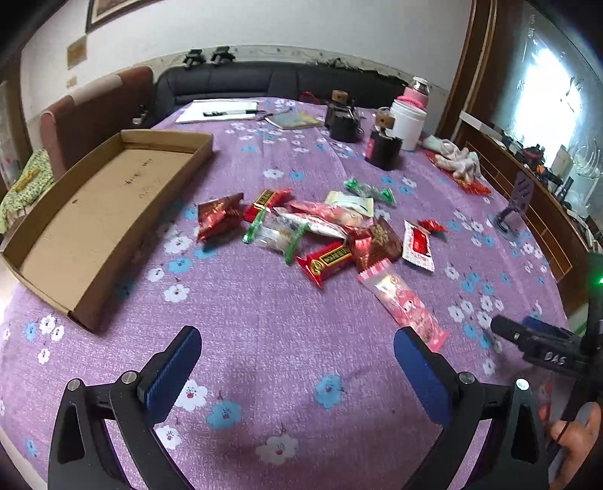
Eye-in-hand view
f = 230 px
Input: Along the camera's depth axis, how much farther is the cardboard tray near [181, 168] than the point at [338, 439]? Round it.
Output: 11 centimeters
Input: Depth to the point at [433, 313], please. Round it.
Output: 19 centimeters
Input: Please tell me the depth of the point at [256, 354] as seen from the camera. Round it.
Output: 15 centimeters
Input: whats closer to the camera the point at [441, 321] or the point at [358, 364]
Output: The point at [358, 364]
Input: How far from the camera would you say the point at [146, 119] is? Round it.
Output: 104 centimeters
